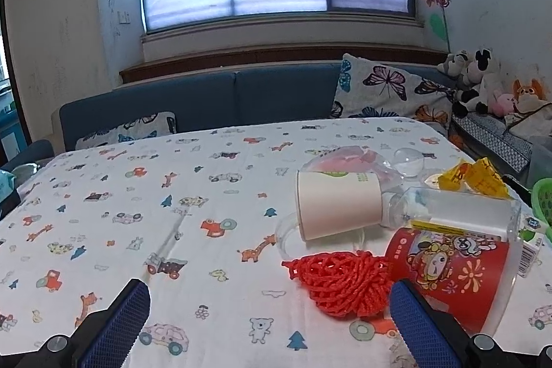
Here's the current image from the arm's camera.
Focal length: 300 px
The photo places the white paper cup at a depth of 27.6 centimeters.
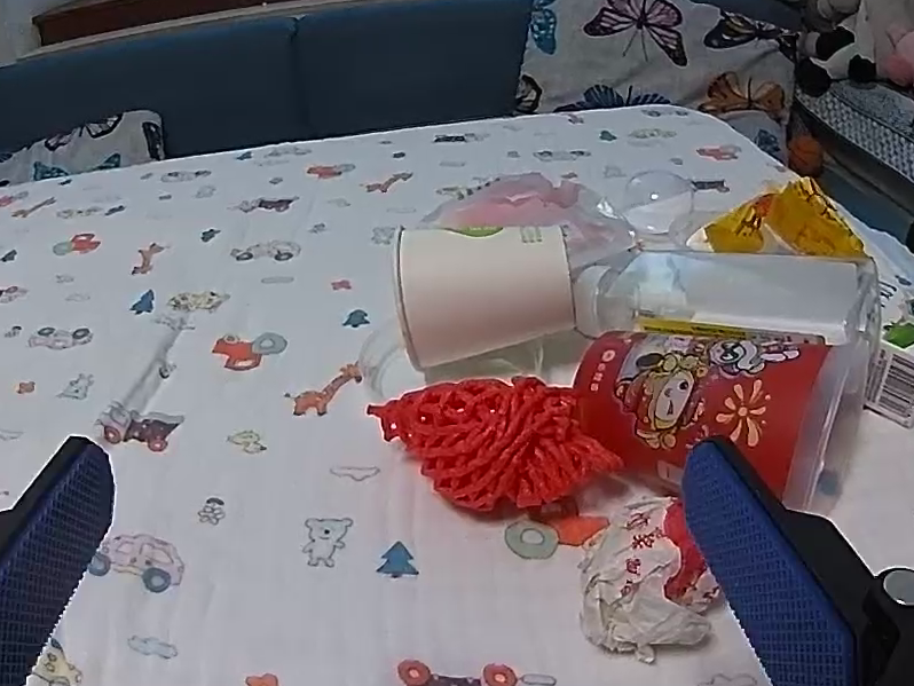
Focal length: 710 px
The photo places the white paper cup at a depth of 33.0 centimeters.
